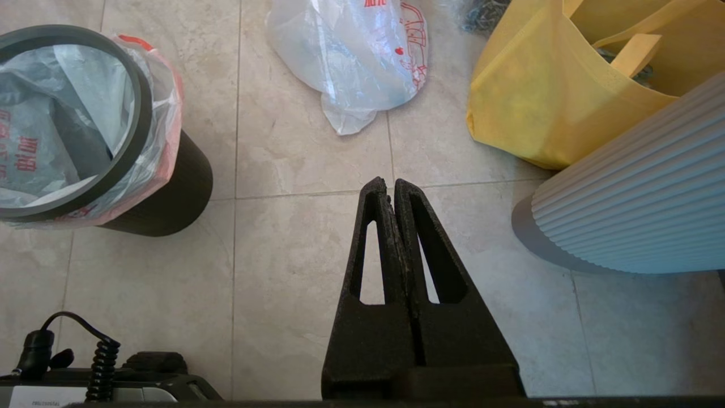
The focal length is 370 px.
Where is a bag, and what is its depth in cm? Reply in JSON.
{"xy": [351, 44], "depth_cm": 64.4}
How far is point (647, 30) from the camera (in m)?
0.43
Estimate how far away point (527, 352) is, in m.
0.61
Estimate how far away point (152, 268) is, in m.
0.66
